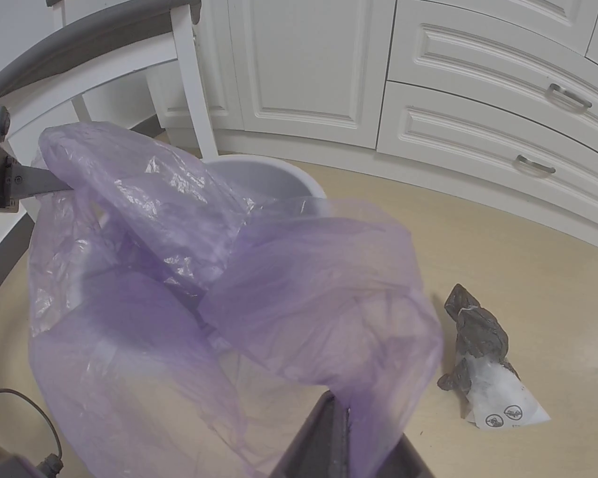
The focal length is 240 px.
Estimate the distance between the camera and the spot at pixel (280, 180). 25.4 centimetres
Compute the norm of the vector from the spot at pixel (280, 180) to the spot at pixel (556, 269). 65.4 centimetres
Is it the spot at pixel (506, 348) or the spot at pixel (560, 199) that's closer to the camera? the spot at pixel (506, 348)
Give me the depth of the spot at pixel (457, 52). 35.7 centimetres
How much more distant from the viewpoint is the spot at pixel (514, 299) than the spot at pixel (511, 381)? 14.9 centimetres
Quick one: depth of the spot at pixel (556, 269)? 38.0 centimetres
